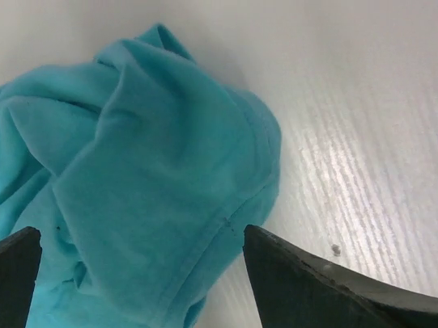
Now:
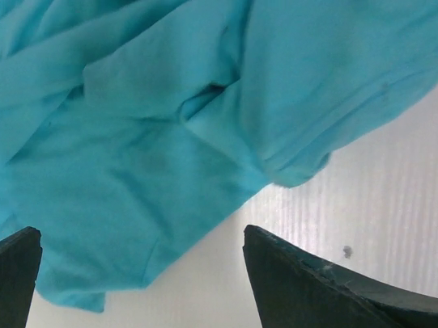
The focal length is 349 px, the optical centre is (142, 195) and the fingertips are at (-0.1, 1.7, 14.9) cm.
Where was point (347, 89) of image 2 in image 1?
[191, 231]
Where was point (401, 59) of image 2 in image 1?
[225, 193]
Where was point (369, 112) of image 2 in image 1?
[223, 246]
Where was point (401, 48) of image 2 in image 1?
[220, 184]
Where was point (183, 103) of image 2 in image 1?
[71, 272]
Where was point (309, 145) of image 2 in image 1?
[175, 297]
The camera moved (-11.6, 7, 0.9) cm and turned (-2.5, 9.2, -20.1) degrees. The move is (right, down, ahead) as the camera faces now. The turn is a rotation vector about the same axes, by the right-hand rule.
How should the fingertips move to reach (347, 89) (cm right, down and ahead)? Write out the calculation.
Match in image 1: (191, 231)
Lens distortion: small
Without the rotation = (191, 231) rotated by (2.5, -9.2, 20.1) degrees = (123, 221)
Parallax in x = 123 - 347 = -224 px
Pixels from centre = 123 - 142 = -19 px
Depth = (focal length · move right - pixels from centre · move ahead) / parallax = (349 · (-11.6) - (-19) · 0.9) / (-224) = (-4048.4 - (-17.1)) / (-224) = -4031.3 / (-224) = 18.0 cm
Right of the camera ≈ 10.7 cm
Down from the camera ≈ -5.6 cm
Offset = (right, down, depth) - fingertips = (10.7, -5.6, 18.0) - (-0.1, 1.7, 14.9) = (10.8, -7.3, 3.1) cm
Between the fingers? no
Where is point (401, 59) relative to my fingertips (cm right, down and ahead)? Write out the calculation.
Match in image 1: (225, 193)
Lens distortion: small
Without the rotation = (225, 193) rotated by (2.5, -9.2, 20.1) degrees = (167, 197)
Parallax in x = 167 - 401 = -234 px
Pixels from centre = 167 - 142 = 25 px
Depth = (focal length · move right - pixels from centre · move ahead) / parallax = (349 · (-11.6) - 25 · 0.9) / (-234) = (-4048.4 - 22.5) / (-234) = -4070.9 / (-234) = 17.4 cm
Right of the camera = (x - centre x) · depth / focal length = (401 - 142) · 17.4 / 349 = 12.9 cm
Down from the camera = (y - centre y) · depth / focal length = (59 - 195) · 17.4 / 349 = -6.8 cm
Offset = (right, down, depth) - fingertips = (12.9, -6.8, 17.4) - (-0.1, 1.7, 14.9) = (13.0, -8.5, 2.5) cm
Between the fingers? no
